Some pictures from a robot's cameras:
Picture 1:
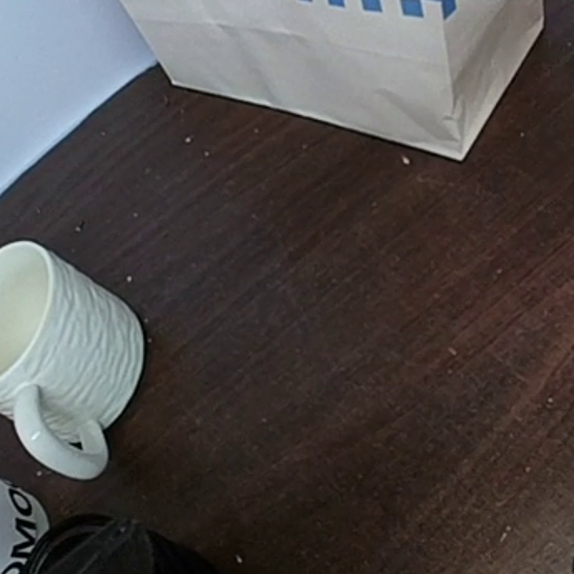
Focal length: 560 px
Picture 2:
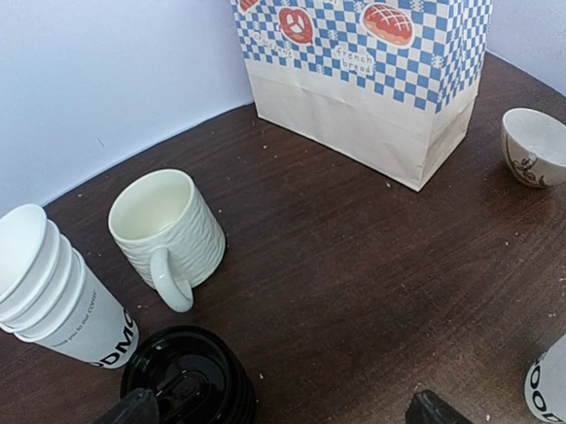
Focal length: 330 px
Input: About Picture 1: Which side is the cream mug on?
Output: left
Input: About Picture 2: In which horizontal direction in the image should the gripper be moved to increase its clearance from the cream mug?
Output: right
